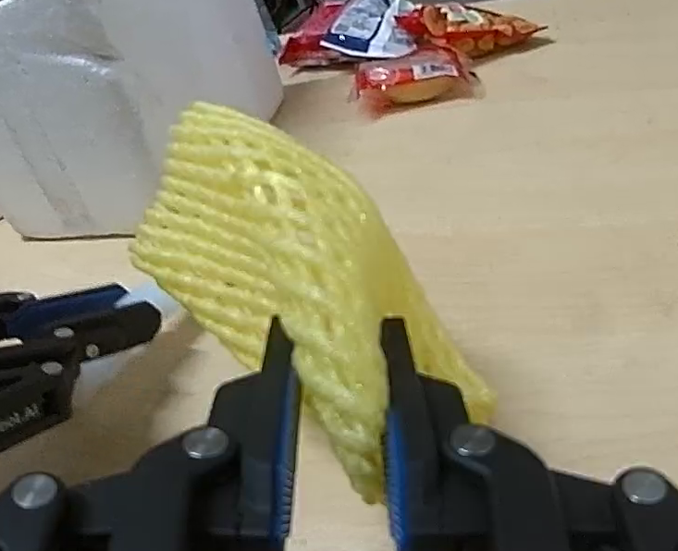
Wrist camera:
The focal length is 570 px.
camera depth of the point at (560,112)	30 cm
the point at (515,262) distance from viewpoint	23 cm
measured distance the point at (609,360) to the point at (380,148)	19 cm
depth to the point at (92,275)	31 cm
depth reading for the point at (347,367)	10 cm
viewer distance to the point at (660,263)	20 cm
more distant: the point at (609,360) or the point at (380,148)	the point at (380,148)
